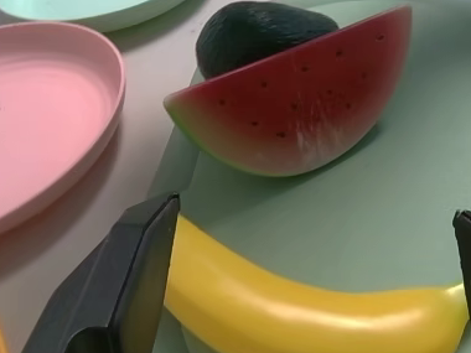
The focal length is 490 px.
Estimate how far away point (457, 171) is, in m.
0.250
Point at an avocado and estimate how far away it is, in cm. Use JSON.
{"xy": [244, 32], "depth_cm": 24.3}
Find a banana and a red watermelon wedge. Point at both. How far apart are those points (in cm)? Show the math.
Banana: at (305, 336), depth ≈ 16.8 cm
Red watermelon wedge: at (283, 115), depth ≈ 22.7 cm
Gap across the image ≈ 8.5 cm
Depth gap = 22.7 - 16.8 = 5.9 cm
Total distance = √(gap across the image² + depth gap²) = √(8.5² + 5.9²) = 10.3 cm
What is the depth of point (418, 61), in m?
0.313
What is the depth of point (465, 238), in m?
0.117
